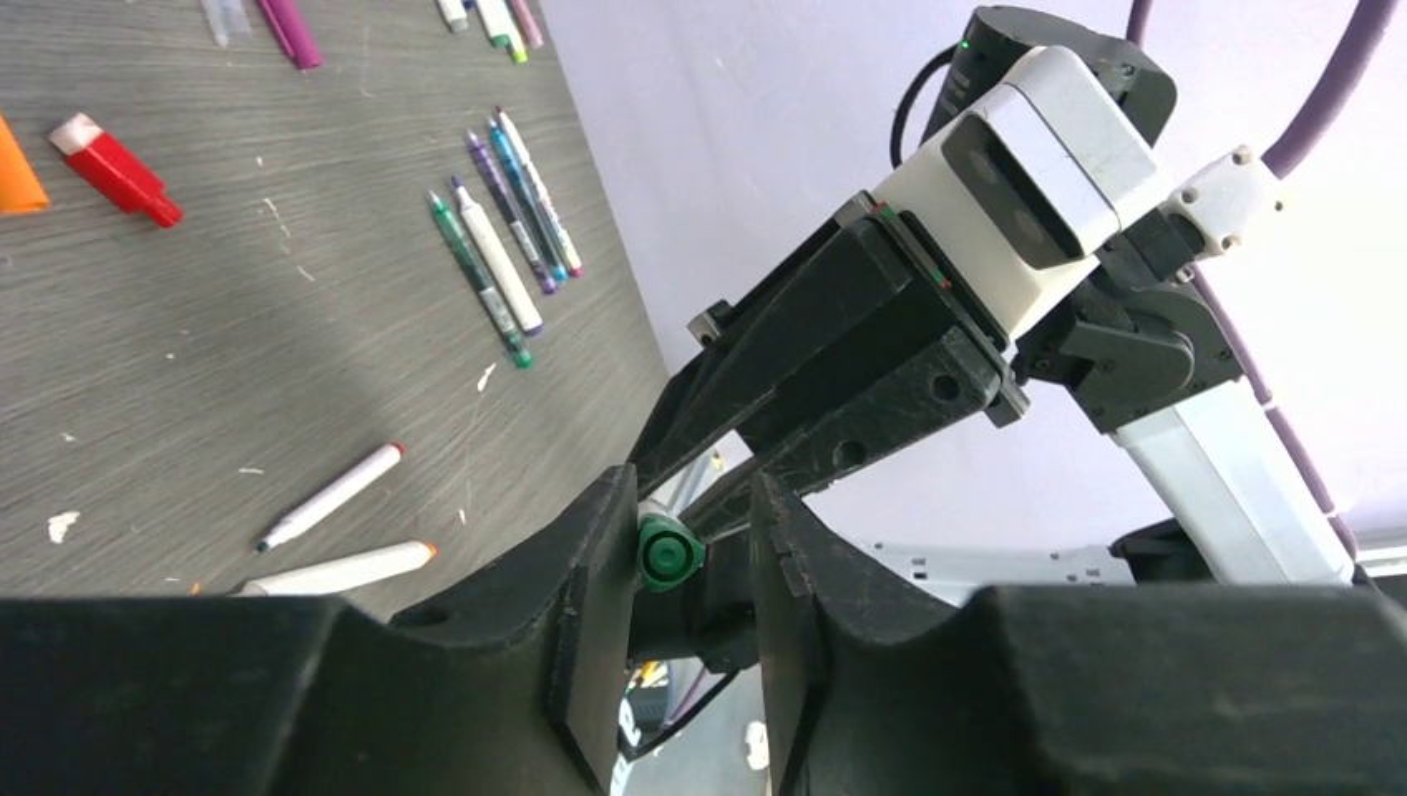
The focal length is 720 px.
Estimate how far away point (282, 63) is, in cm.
33.2
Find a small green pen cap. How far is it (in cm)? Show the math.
Position in the image: (671, 551)
Edge pixels: (671, 518), (671, 587)
Size in the image = 587 − 518 = 69 px
Actual size ≈ 1.3 cm
Depth = focal length × actual size / size in the image = 720 × 1.3 / 69 = 13.6 cm
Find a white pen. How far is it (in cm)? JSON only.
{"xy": [384, 460], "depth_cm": 33.2}
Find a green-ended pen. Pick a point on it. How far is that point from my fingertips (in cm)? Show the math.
Where the fingertips would meet: at (691, 488), depth ≈ 14.9 cm
Green-ended pen: at (447, 223), depth ≈ 41.8 cm
Forward = object depth − fingertip depth = 41.8 − 14.9 = 26.9 cm
Right of the fingertips ≈ -14.7 cm
Down from the fingertips ≈ -12.3 cm
Straight-line distance = √(forward² + right² + down²) = √(26.9² + (-14.7)² + (-12.3)²) = 33.0 cm
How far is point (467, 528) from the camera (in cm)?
38.8
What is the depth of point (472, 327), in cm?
42.9
